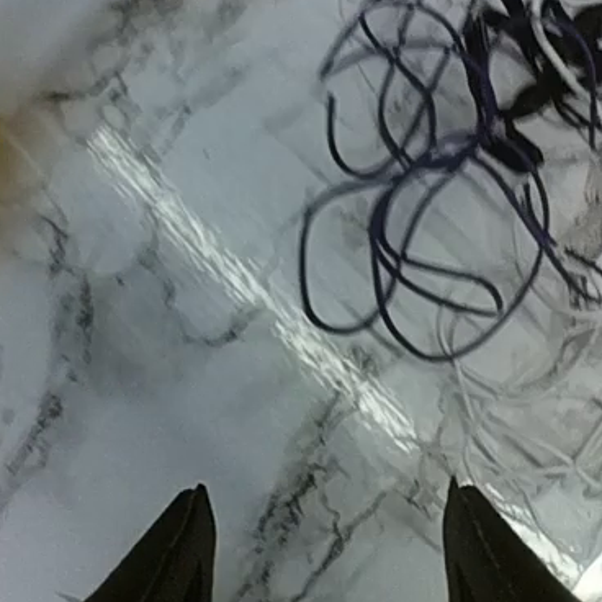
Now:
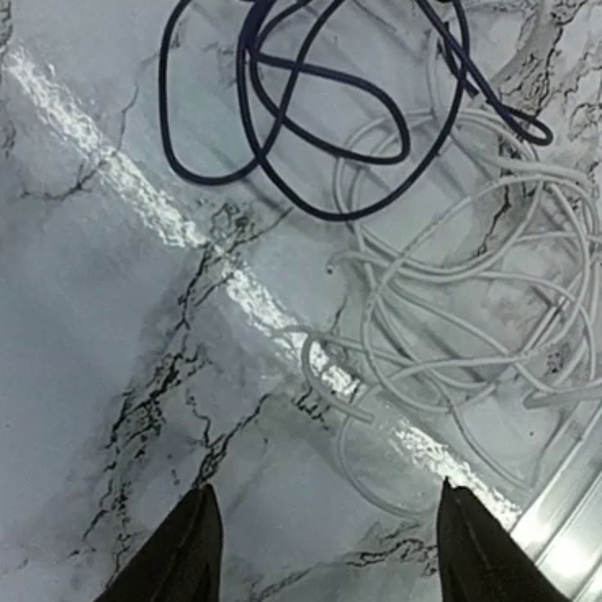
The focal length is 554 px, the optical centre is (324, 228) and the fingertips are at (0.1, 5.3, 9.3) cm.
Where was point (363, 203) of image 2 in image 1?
[461, 341]
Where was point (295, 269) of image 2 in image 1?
[407, 396]
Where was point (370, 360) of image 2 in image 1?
[466, 466]
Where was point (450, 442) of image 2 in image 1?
[524, 524]
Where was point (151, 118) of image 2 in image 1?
[291, 279]
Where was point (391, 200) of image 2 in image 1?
[484, 340]
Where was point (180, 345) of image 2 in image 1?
[317, 457]
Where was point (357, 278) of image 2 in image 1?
[456, 403]
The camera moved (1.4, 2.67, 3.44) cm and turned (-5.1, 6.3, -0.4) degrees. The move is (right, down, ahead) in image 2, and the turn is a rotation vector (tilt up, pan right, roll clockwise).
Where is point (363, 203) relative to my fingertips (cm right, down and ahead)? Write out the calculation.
In image 1: (461, 341)
Lens distortion: small
With the camera's turn undone = (461, 341) rotated by (5.1, -6.3, 0.4) degrees = (396, 289)
Disparity in y = 289 - 203 = 86 px
Pixels from centre = 289 - 228 = 61 px
Depth = (focal length · move down - pixels from centre · move ahead) / disparity = (554 · 2.67 - 61 · 3.44) / 86 = (1479.18 - 209.84) / 86 = 1269.34 / 86 = 14.8 cm
Right of the camera = (x - centre x) · depth / focal length = (363 - 324) · 14.8 / 554 = 1.0 cm
Down from the camera = (y - centre y) · depth / focal length = (203 - 228) · 14.8 / 554 = -0.7 cm
Offset = (right, down, depth) - fingertips = (1.0, -0.7, 14.8) - (0.1, 5.3, 9.3) = (0.9, -6.0, 5.5) cm
Is that point where the fingertips would close? no
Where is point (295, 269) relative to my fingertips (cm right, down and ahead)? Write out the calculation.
In image 1: (407, 396)
Lens distortion: too large to triangulate
Depth ≈ 13.3 cm
Right of the camera = (x - centre x) · depth / focal length = (295 - 324) · 13.3 / 554 = -0.7 cm
Down from the camera = (y - centre y) · depth / focal length = (269 - 228) · 13.3 / 554 = 1.0 cm
Offset = (right, down, depth) - fingertips = (-0.7, 1.0, 13.3) - (0.1, 5.3, 9.3) = (-0.8, -4.3, 4.0) cm
Is that point where the fingertips would close? no
